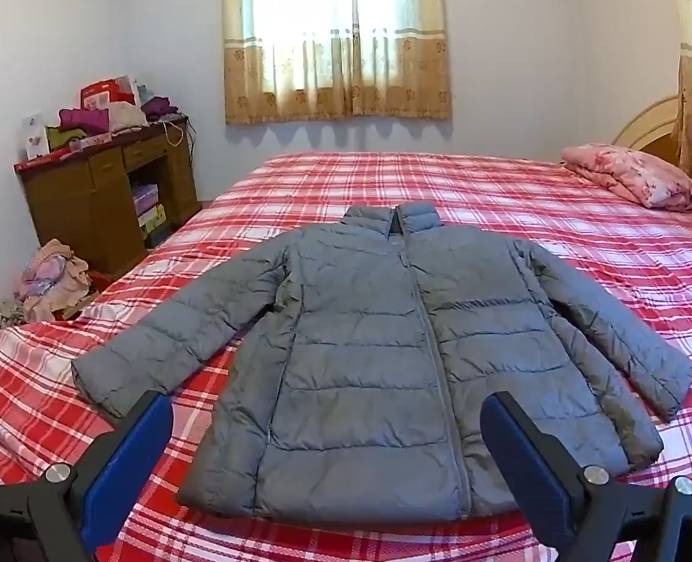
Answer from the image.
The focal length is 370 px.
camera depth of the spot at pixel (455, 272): 0.6 meters
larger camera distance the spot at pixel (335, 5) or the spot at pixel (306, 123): The spot at pixel (306, 123)
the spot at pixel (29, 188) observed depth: 1.5 meters
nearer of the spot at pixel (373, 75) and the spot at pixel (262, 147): The spot at pixel (373, 75)
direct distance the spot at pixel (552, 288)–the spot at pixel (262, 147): 2.4 meters
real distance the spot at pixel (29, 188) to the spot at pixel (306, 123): 1.8 meters
